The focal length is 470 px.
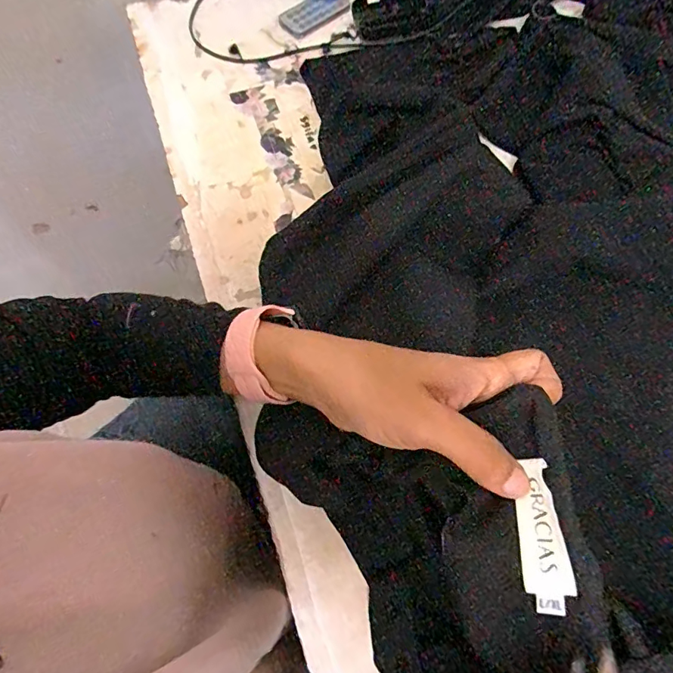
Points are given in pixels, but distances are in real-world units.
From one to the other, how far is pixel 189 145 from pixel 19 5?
22.3cm

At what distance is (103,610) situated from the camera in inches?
7.13

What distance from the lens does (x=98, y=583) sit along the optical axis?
0.182 meters

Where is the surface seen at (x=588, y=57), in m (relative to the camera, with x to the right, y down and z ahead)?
(0.257, -0.285, 0.471)

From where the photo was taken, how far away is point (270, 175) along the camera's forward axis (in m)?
0.468

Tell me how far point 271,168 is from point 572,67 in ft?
1.048

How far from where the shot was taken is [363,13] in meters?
0.516

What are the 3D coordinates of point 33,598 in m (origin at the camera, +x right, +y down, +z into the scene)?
(-0.104, 0.090, 0.162)

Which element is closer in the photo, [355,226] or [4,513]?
[4,513]

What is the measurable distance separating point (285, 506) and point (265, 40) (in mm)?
484

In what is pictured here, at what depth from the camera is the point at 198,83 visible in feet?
1.615

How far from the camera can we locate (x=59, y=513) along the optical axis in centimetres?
18.0

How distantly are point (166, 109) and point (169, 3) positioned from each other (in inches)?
5.56

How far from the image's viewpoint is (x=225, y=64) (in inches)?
19.70

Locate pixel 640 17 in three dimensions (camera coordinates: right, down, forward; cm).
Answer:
(31.1, -32.7, 47.3)

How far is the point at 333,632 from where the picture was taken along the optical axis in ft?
1.111

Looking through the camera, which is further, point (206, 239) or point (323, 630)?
point (206, 239)

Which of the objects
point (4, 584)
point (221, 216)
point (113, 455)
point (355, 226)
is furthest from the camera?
point (221, 216)

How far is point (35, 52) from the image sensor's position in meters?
0.535

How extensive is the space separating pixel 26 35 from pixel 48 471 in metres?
0.549

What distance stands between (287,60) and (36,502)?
495 mm

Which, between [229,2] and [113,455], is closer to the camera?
[113,455]

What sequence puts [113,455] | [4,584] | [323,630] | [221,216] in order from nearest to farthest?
[4,584]
[113,455]
[323,630]
[221,216]
